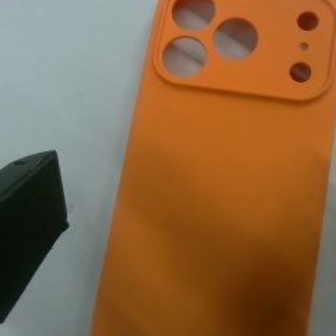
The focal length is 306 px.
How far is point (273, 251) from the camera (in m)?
0.108
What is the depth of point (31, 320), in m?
0.123
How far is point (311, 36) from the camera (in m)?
0.114
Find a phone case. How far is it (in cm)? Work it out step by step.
Pixel: (226, 203)
Edge pixels: (126, 155), (326, 183)
Span in the image = √((326 - 126)² + (183 - 155)²) = 202 px
Real span ≈ 7.4 cm
Depth = focal length · real span / span in the image = 306 · 7.4 / 202 = 11.2 cm
